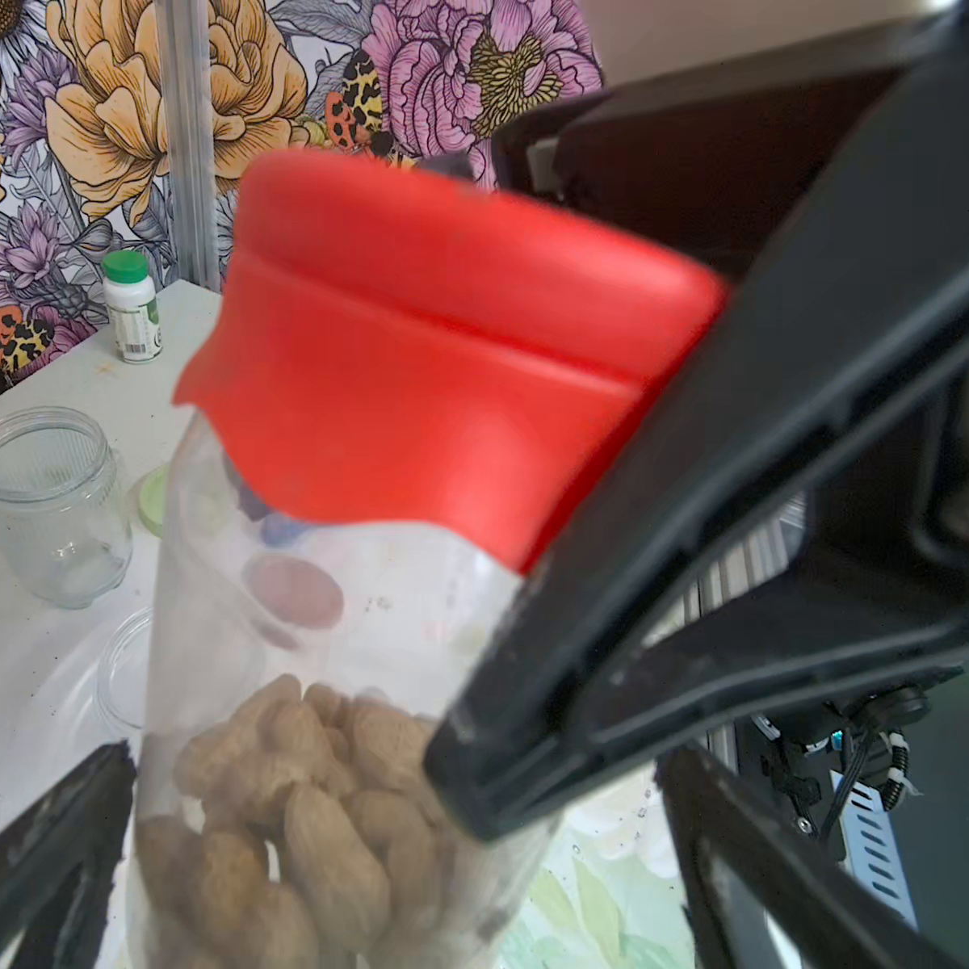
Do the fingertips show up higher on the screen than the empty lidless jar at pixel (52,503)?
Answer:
no
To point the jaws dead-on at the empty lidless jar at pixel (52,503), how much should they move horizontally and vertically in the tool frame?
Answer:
215mm to the left, 80mm down
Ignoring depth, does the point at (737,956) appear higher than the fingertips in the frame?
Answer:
no
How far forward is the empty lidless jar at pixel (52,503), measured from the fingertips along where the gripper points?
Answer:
225mm
